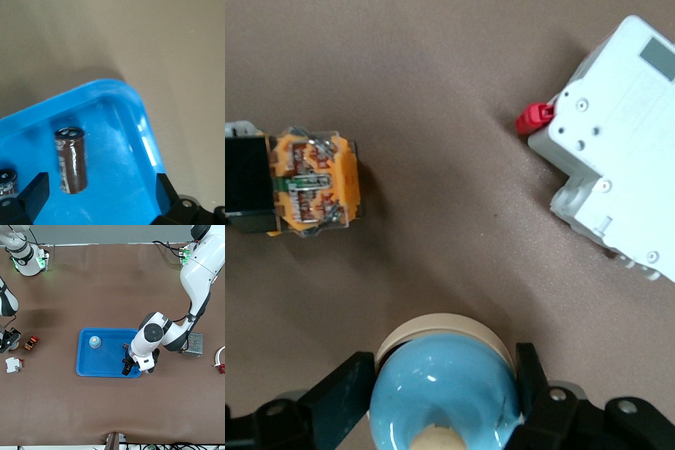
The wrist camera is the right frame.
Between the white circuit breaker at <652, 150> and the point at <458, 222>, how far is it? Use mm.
Roughly 75 millimetres

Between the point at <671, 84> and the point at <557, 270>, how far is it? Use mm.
Roughly 80 millimetres

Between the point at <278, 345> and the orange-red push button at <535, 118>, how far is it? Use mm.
Roughly 141 millimetres

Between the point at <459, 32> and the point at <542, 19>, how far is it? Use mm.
Roughly 33 millimetres

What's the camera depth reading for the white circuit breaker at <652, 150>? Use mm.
Roughly 112 millimetres

